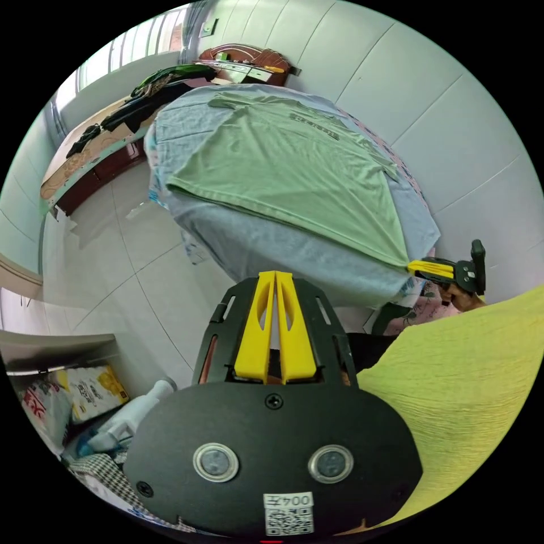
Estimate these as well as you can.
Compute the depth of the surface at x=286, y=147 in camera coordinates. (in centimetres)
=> 42.7 centimetres
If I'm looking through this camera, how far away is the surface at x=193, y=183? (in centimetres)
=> 30.3 centimetres
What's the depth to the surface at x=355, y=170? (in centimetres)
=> 50.1 centimetres
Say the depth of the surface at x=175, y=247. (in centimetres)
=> 124.5 centimetres
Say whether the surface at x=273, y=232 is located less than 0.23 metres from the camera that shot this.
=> No
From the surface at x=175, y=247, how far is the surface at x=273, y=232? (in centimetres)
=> 128.3 centimetres
